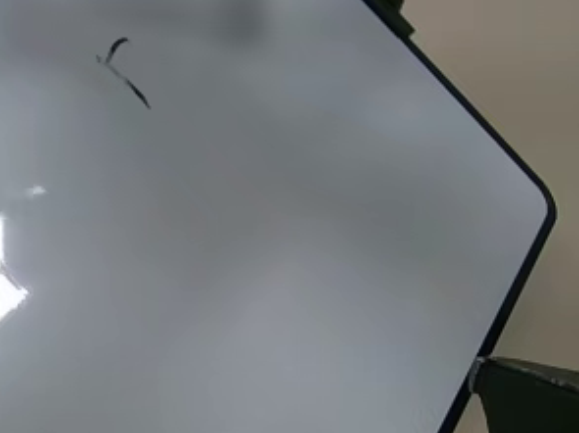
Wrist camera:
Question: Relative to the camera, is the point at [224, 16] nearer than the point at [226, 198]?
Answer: no

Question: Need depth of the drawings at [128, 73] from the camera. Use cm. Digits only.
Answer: 23.8

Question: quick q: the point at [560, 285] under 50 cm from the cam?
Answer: yes

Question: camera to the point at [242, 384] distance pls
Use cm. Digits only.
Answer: 20.8

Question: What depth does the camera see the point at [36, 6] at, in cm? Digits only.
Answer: 23.0

